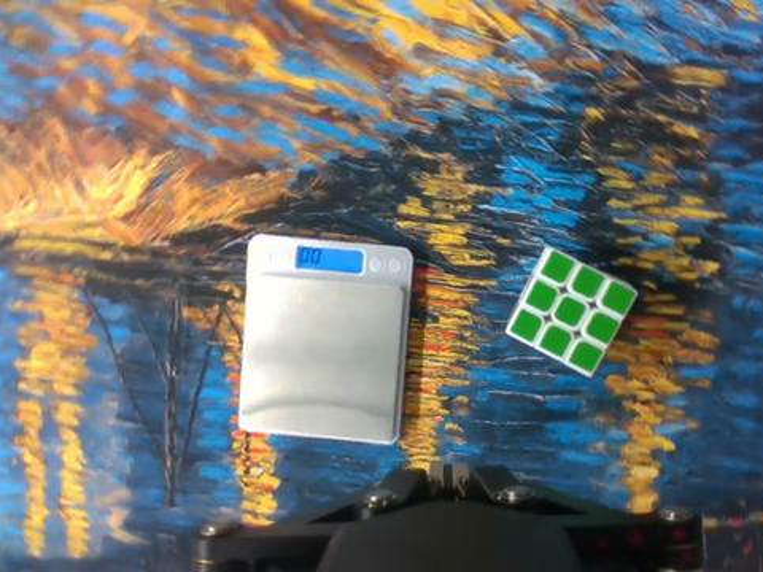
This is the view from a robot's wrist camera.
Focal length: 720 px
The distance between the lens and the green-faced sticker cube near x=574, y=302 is 39.8 centimeters.
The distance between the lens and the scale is 45.2 centimeters.
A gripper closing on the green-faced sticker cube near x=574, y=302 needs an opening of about 5.6 centimeters.
